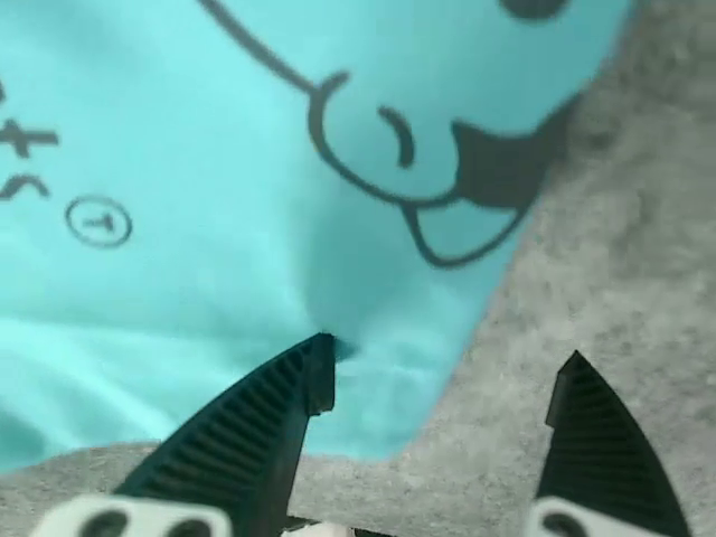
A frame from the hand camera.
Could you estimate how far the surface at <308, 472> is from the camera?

220 millimetres

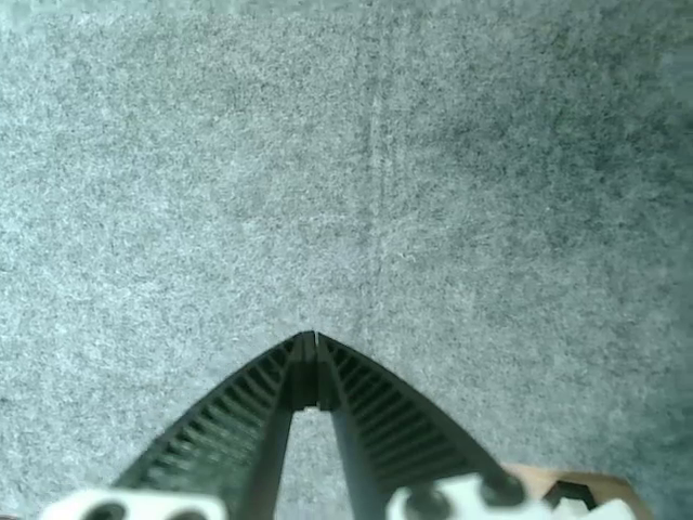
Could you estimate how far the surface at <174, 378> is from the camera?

207 millimetres

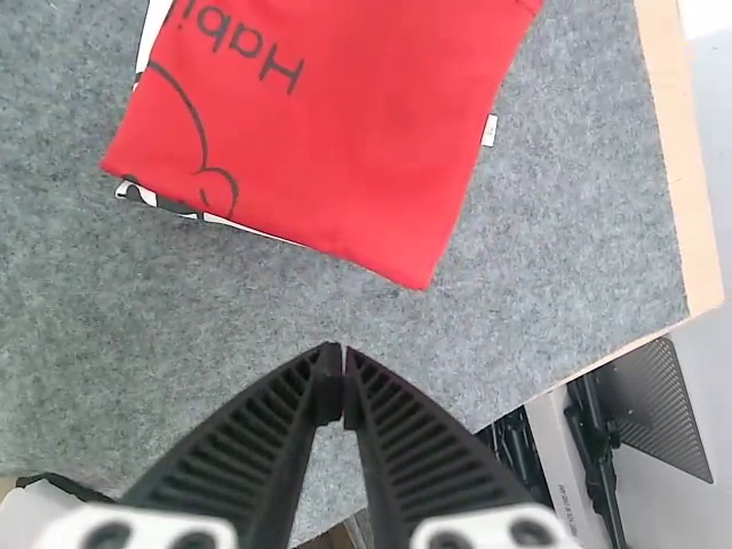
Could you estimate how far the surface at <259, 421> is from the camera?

100 millimetres

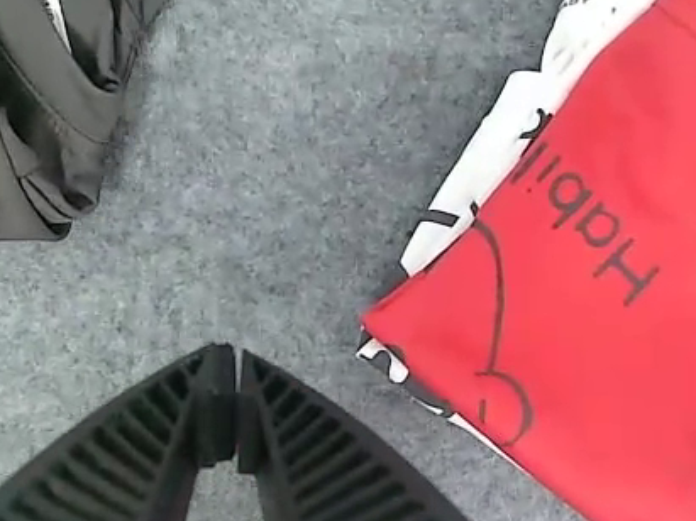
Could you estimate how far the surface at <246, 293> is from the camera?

277 millimetres

